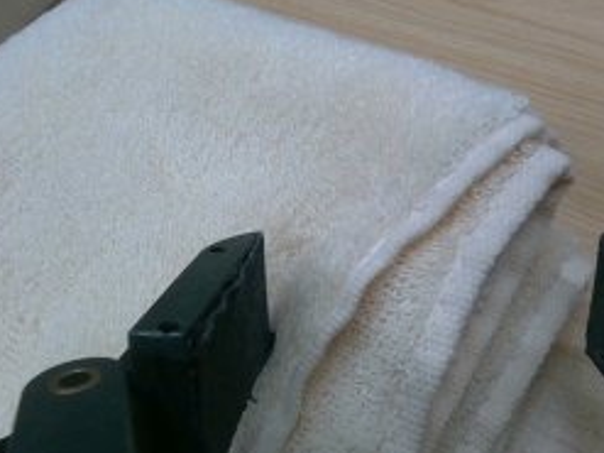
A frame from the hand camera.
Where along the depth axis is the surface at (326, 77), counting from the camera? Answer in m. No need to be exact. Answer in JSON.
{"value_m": 0.11}

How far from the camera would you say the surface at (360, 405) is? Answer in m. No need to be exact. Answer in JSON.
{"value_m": 0.09}

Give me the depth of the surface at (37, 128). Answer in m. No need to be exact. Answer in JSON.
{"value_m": 0.13}

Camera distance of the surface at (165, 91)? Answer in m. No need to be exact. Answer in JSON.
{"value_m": 0.13}

